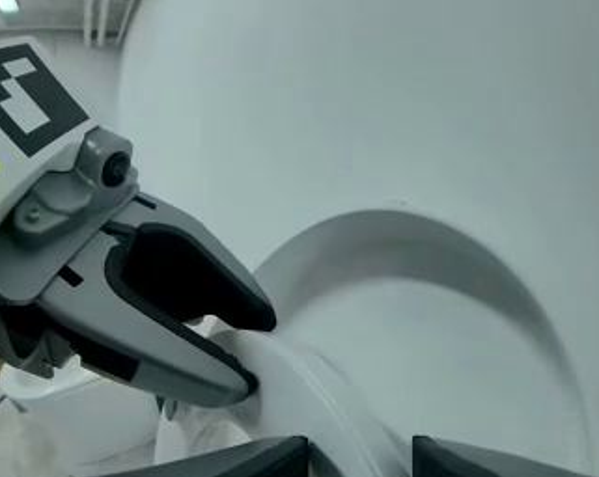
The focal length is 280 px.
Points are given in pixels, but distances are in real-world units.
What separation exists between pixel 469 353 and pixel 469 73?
19.9 centimetres

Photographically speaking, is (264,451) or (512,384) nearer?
(264,451)

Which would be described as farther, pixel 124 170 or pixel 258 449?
pixel 124 170

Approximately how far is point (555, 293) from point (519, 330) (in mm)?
34

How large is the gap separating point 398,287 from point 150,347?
152mm

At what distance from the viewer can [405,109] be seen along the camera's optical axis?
0.218 meters

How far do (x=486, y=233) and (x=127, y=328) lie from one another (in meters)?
0.200

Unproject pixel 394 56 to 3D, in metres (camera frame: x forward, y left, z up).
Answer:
(0.229, -0.077, 0.165)

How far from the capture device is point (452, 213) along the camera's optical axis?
177mm

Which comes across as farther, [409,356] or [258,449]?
[409,356]

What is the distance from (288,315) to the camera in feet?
0.879

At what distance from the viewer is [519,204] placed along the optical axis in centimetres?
14.3

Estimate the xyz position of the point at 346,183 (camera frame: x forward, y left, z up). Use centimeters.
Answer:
(25.9, -4.1, 5.1)

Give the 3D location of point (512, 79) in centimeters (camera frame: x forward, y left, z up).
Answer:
(15.3, -13.7, 11.8)

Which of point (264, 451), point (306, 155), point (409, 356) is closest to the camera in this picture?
point (264, 451)

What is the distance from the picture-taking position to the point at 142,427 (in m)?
0.889

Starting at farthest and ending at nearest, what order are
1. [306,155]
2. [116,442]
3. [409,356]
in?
[116,442] > [306,155] > [409,356]

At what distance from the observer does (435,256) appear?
157mm

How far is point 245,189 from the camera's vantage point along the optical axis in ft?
1.299

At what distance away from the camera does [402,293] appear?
18.1 cm

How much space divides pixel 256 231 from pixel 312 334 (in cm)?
16.5

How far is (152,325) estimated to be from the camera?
11.5 centimetres

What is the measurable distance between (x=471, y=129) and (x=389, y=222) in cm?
9.5
